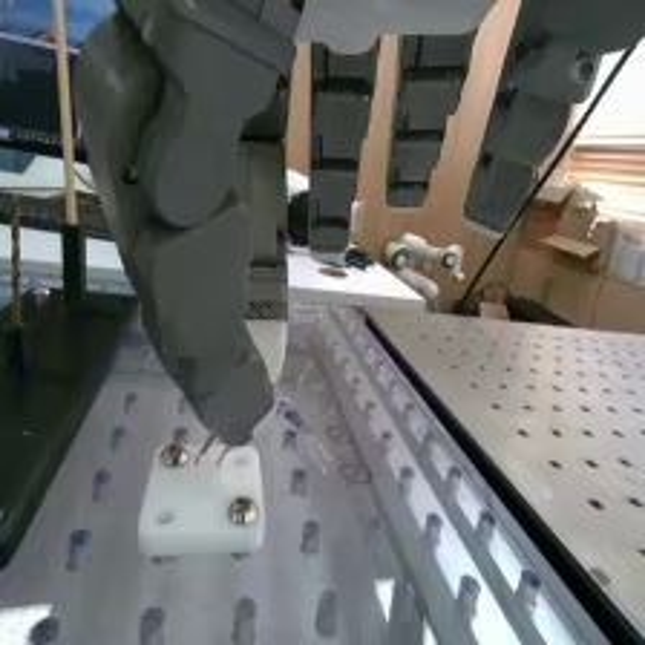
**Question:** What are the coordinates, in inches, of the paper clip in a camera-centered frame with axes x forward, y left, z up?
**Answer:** 6.0, 1.9, -1.5

